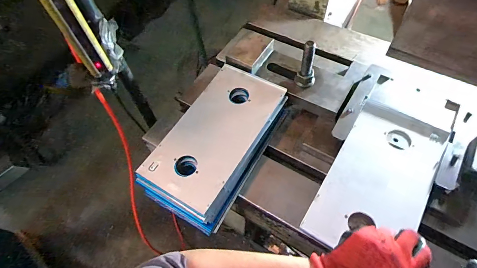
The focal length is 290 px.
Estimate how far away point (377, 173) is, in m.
0.475
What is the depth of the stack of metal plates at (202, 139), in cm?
54.6
